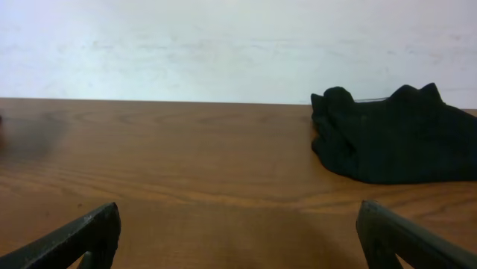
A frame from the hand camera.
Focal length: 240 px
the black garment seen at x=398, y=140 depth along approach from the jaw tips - 11.0 inches.
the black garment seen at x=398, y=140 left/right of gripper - Right.
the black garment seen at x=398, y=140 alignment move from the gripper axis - 10.3 inches right / 4.0 inches down.
